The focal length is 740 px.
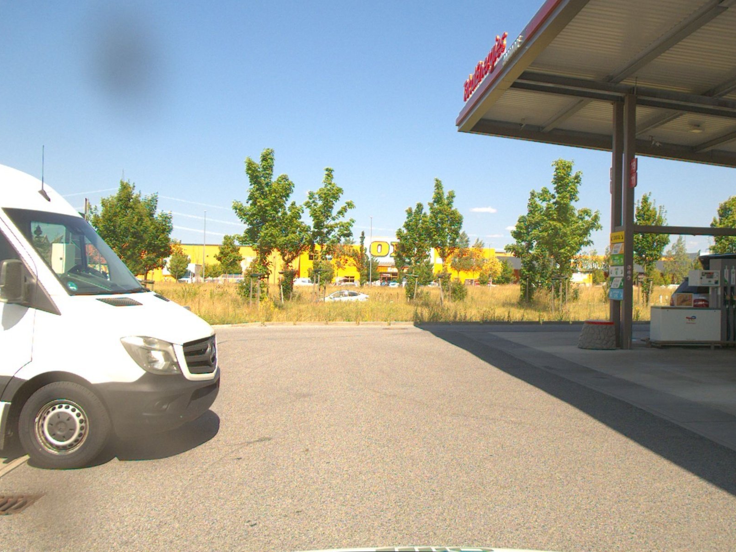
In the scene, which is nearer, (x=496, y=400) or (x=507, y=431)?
(x=507, y=431)

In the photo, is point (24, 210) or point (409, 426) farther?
point (409, 426)

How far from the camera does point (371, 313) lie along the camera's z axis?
1166 inches

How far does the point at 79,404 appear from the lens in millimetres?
6175

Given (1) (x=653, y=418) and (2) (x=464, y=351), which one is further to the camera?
(2) (x=464, y=351)

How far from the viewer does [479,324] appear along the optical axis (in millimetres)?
26466

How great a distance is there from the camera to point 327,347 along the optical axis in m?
17.1

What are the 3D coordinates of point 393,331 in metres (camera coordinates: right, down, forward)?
(0.75, 1.60, 22.37)

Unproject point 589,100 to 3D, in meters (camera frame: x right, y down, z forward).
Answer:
(5.28, -4.00, 17.51)

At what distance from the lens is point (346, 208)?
3429 cm

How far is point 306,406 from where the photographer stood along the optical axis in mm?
9058

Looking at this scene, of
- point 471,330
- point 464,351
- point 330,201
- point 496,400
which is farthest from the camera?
point 330,201

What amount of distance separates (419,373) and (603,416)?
4.44 metres

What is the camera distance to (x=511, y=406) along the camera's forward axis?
29.6ft

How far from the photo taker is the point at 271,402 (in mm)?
9289

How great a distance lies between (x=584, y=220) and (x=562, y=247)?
57.8 inches

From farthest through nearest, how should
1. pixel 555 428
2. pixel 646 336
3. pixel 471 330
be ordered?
pixel 471 330
pixel 646 336
pixel 555 428

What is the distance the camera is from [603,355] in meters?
15.4

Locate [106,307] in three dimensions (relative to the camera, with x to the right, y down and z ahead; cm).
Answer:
(-218, 25, 630)

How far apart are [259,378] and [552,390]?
450cm

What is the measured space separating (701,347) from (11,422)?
49.5 feet

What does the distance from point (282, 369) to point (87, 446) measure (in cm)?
657

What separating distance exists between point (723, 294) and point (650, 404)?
9.19 m
